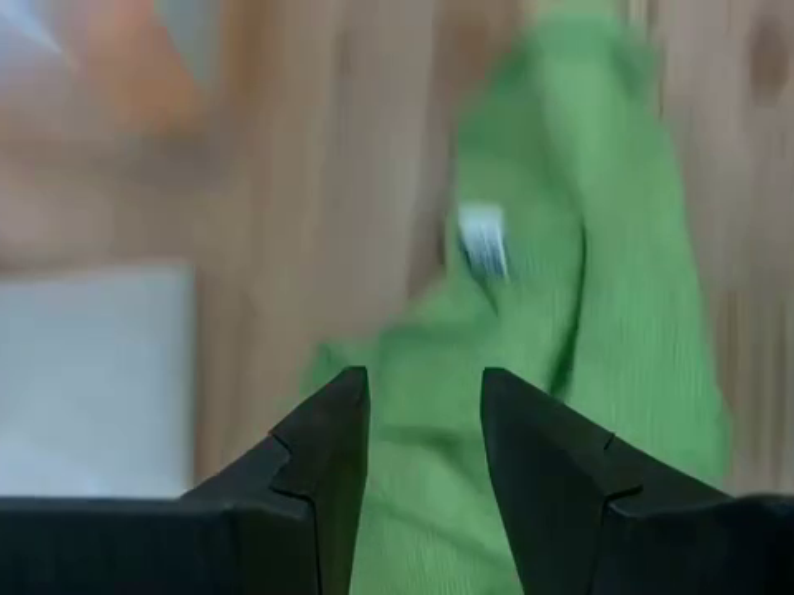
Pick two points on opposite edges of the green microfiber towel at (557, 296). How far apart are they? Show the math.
Actual span ≈ 14.4 cm
Edges: (321, 351), (693, 265)
Span in the image = √((693 − 321)² + (351 − 265)²) = 382 px
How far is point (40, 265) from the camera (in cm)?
23.6
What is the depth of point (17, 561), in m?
0.035
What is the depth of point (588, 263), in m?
0.178
